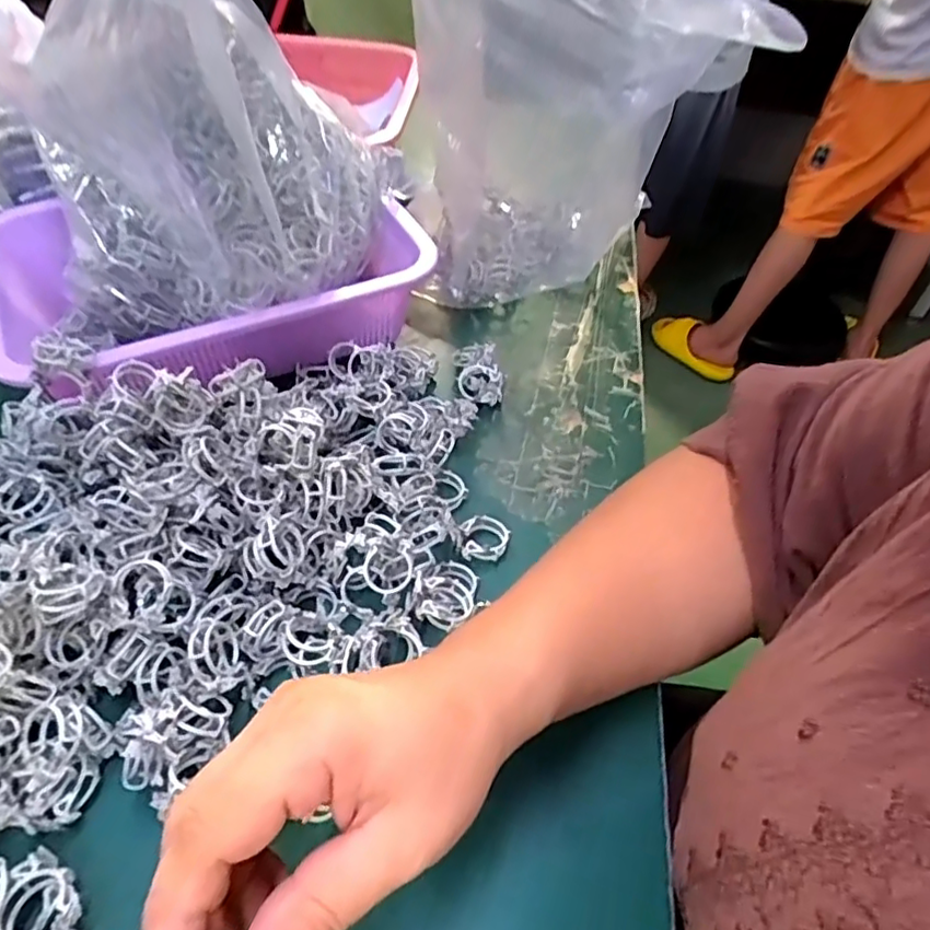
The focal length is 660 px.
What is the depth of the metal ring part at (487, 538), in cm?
36.3
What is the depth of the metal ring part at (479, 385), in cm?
43.7
